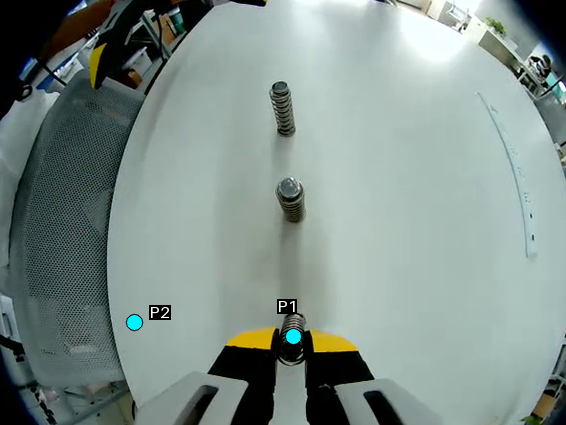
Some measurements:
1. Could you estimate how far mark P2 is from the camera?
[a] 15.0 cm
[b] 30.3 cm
a
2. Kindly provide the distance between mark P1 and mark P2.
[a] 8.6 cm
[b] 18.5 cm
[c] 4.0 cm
b
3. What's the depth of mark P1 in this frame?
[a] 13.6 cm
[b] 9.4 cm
b
